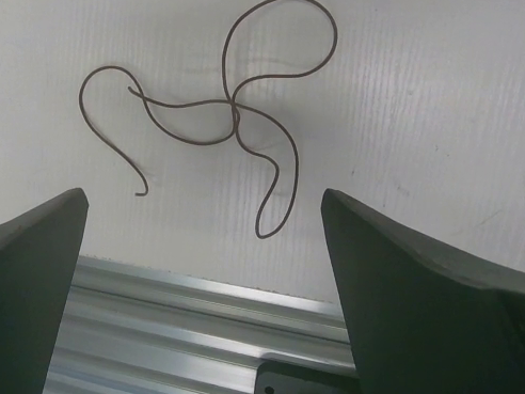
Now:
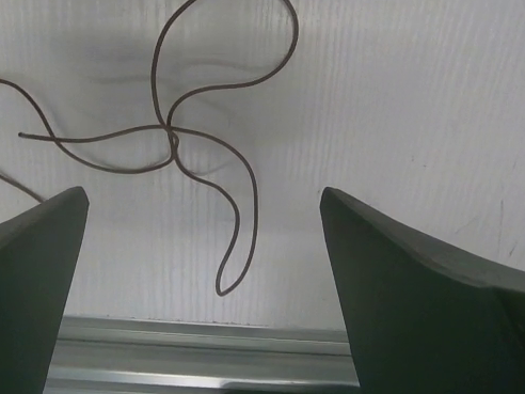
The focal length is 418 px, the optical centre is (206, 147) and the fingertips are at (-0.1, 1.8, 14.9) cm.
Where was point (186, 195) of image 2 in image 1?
[242, 168]
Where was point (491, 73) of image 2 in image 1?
[504, 77]
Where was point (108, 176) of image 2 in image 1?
[182, 146]
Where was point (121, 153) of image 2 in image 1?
[194, 125]
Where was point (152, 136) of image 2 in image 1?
[220, 111]
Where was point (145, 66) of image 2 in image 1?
[218, 59]
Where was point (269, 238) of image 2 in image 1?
[308, 212]
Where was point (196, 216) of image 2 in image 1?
[250, 187]
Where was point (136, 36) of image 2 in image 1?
[213, 35]
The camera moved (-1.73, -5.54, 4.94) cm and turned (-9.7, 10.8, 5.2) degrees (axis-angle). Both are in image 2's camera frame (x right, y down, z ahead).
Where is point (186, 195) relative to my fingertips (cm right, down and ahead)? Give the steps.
Match in image 1: (242, 168)
Lens distortion: small
Without the rotation = (242, 168) rotated by (9.7, -10.8, -5.2) degrees = (161, 97)
Disparity in y = 97 - 195 = -98 px
Pixels from centre = 97 - 147 = -50 px
Depth = (focal length * move down - pixels from centre * move ahead) / disparity = (418 * (-5.54) - (-50) * 4.94) / (-98) = (-2315.72 - (-247)) / (-98) = -2068.72 / (-98) = 21.1 cm
Right of the camera = (x - centre x) * depth / focal length = (186 - 206) * 21.1 / 418 = -1.0 cm
Down from the camera = (y - centre y) * depth / focal length = (195 - 147) * 21.1 / 418 = 2.4 cm
Offset = (right, down, depth) - fingertips = (-1.0, 2.4, 21.1) - (-0.1, 1.8, 14.9) = (-0.9, 0.6, 6.2) cm
If I closed now, would that point be between the fingertips? no
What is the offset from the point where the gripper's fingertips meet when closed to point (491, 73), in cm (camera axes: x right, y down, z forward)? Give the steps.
Match in image 1: (504, 77)
Lens distortion: small
Without the rotation = (504, 77) rotated by (9.7, -10.8, -5.2) degrees = (399, -9)
Disparity in x = 399 - 491 = -92 px
Pixels from centre = 399 - 206 = 193 px
Depth = (focal length * move right - pixels from centre * move ahead) / disparity = (418 * (-1.73) - 193 * 4.94) / (-92) = (-723.14 - 953.42) / (-92) = -1676.56 / (-92) = 18.2 cm
Right of the camera = (x - centre x) * depth / focal length = (491 - 206) * 18.2 / 418 = 12.4 cm
Down from the camera = (y - centre y) * depth / focal length = (73 - 147) * 18.2 / 418 = -3.2 cm
Offset = (right, down, depth) - fingertips = (12.4, -3.2, 18.2) - (-0.1, 1.8, 14.9) = (12.5, -5.0, 3.3) cm
If I closed now, would that point be between the fingertips? no
